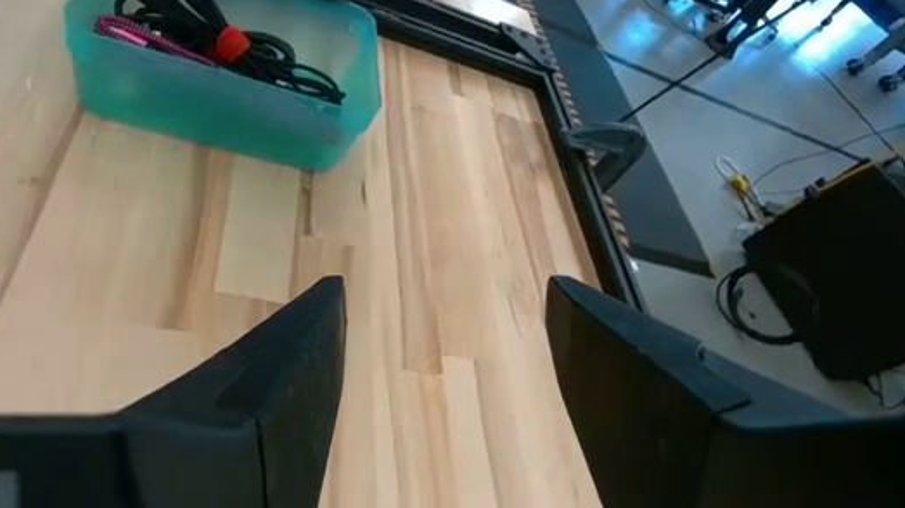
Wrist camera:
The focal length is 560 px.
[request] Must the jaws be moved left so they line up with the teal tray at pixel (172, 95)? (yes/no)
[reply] Yes.
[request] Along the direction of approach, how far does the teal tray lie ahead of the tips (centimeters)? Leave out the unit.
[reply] 23.7
